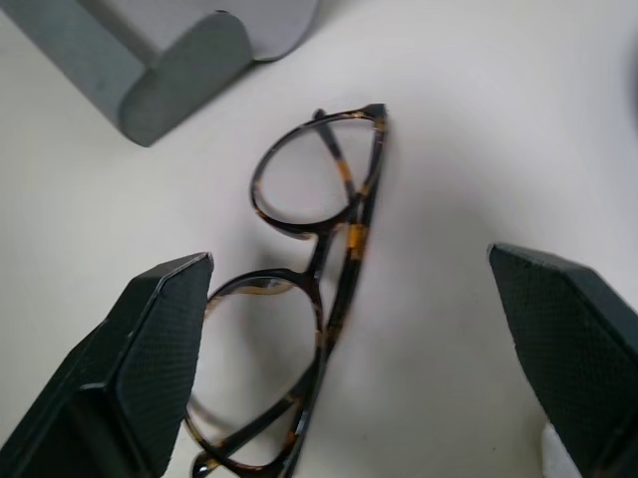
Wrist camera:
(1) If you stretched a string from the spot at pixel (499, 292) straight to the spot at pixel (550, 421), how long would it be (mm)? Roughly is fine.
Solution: 30 mm
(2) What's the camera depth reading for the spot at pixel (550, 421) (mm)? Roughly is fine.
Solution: 76 mm
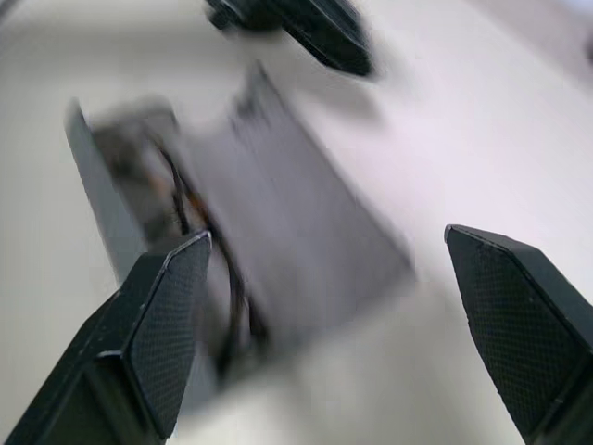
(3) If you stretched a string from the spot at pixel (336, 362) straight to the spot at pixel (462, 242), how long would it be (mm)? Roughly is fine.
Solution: 90 mm
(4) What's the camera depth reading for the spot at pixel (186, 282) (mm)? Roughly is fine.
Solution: 82 mm
